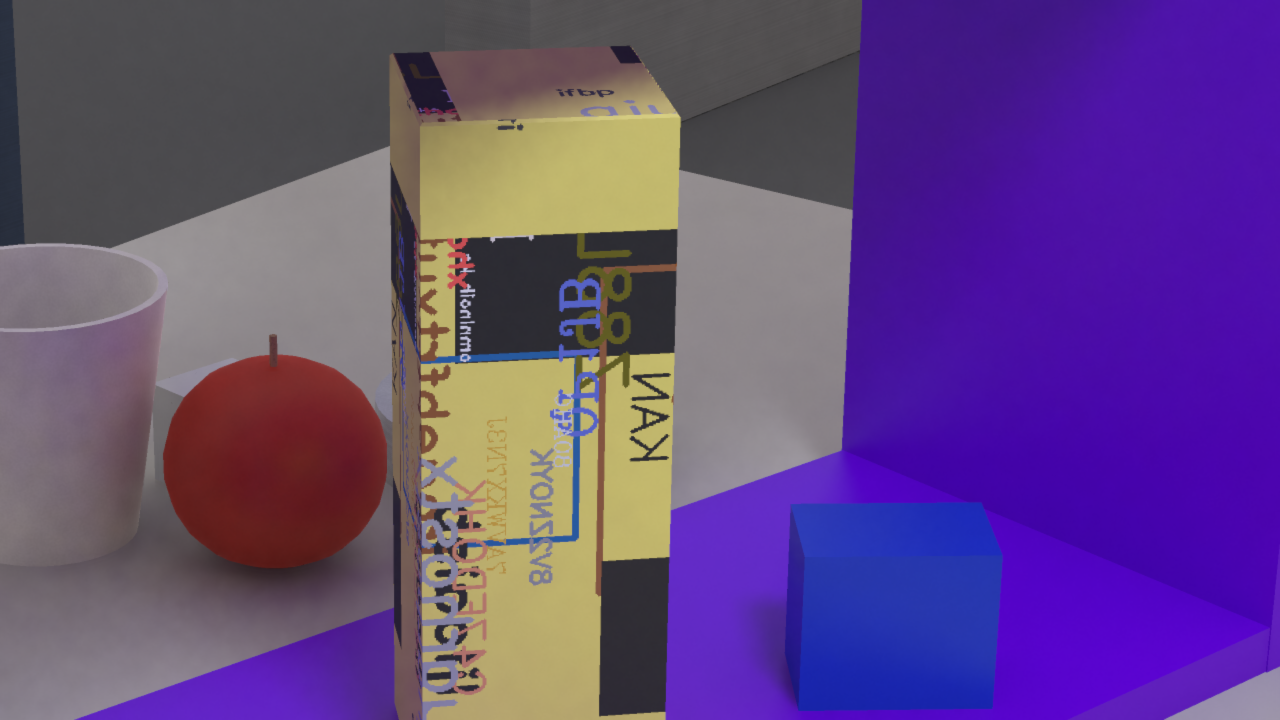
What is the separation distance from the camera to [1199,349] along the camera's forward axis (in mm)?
974

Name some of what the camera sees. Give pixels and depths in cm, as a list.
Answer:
- block [892, 606]: 91.1 cm

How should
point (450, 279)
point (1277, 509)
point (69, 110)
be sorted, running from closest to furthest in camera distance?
point (450, 279)
point (1277, 509)
point (69, 110)

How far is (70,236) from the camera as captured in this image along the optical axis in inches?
139.07

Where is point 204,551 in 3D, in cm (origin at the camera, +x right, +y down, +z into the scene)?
(-14.1, 6.2, 105.1)

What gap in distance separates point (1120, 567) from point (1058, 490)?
3.3cm

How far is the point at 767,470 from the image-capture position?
3.683 feet

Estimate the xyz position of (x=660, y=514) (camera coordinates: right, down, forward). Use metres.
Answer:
(0.005, 0.040, 0.841)

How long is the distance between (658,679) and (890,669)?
89 mm

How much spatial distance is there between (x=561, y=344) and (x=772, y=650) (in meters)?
0.17

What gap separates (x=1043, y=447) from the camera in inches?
40.62

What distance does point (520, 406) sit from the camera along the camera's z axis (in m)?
0.82

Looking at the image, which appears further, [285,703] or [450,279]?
[285,703]

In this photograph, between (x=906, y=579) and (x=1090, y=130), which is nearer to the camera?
(x=906, y=579)

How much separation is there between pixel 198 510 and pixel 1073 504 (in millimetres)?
276

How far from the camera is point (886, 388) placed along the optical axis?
3.541 ft

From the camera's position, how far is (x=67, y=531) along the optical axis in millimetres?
1033

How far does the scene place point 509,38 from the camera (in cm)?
368.5
